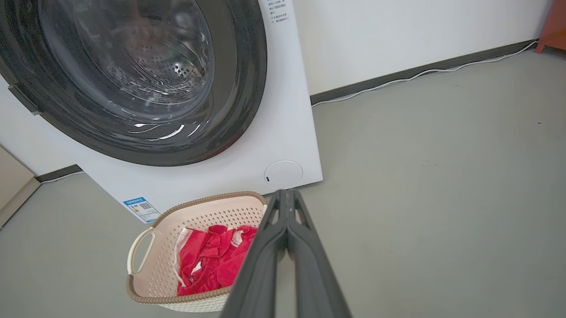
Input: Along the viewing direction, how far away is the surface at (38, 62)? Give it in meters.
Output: Somewhere near 0.373 m.
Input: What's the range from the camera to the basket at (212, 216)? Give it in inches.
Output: It's about 20.4 in away.
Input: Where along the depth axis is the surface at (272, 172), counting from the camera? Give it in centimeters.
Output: The camera is 55.6 cm from the surface at (272, 172).
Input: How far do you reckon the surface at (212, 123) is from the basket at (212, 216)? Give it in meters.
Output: 0.221 m
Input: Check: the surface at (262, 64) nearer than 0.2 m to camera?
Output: No
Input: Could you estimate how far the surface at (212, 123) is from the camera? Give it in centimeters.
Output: Estimated at 44.3 cm.
